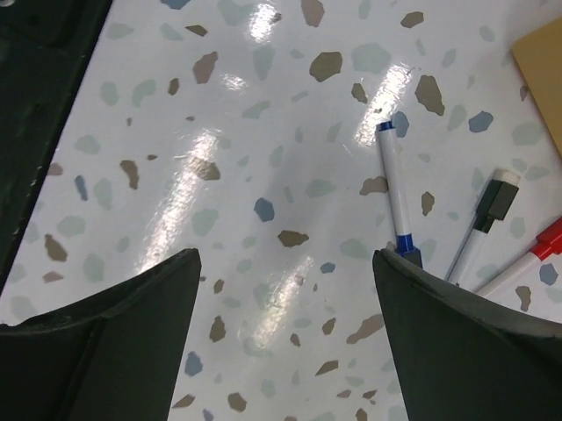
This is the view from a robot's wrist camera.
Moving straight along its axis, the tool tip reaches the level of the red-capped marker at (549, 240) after 4.5cm.
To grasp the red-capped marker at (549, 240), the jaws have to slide right.
